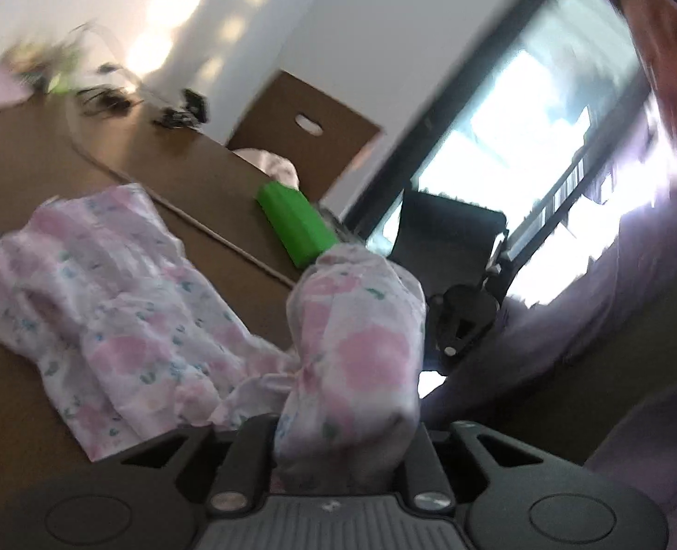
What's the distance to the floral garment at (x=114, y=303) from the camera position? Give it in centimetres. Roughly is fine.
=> Roughly 18cm from the viewpoint.
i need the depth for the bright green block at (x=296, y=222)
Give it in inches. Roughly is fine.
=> I'd estimate 17in.
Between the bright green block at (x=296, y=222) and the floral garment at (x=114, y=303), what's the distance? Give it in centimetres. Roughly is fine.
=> Estimated: 27cm.
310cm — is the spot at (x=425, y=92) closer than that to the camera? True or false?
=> True.
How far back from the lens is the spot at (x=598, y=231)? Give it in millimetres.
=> Roughly 1826mm.
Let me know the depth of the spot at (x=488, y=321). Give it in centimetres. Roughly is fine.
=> Depth: 23cm.
